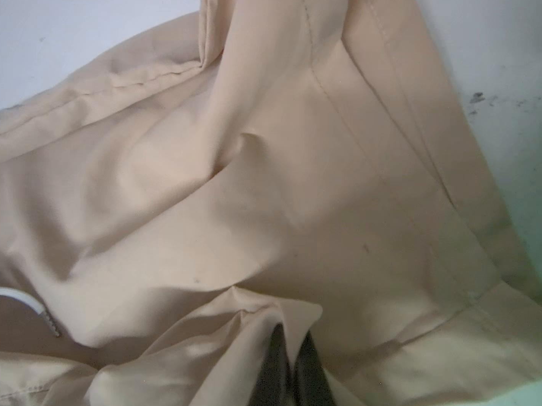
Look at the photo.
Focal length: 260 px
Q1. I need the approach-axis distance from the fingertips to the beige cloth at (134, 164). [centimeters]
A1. The beige cloth at (134, 164) is 8.3 centimeters ahead.

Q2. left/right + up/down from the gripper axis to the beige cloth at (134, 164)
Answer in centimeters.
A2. The alignment correction needed for the beige cloth at (134, 164) in the end effector's frame is 9.2 centimeters to the left and 3.2 centimeters up.

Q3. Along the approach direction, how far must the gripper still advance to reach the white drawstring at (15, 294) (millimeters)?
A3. Roughly 54 millimeters.

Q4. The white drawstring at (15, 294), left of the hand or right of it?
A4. From what I can see, left.

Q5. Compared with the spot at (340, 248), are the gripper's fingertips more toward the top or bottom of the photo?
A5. The gripper's fingertips are closer to the bottom edge than the spot at (340, 248).

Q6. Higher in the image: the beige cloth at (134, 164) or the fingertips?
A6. The beige cloth at (134, 164) is higher in the image.

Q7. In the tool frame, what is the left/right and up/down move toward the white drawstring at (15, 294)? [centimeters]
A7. You'd move 16.8 centimeters to the left and 3.6 centimeters down.

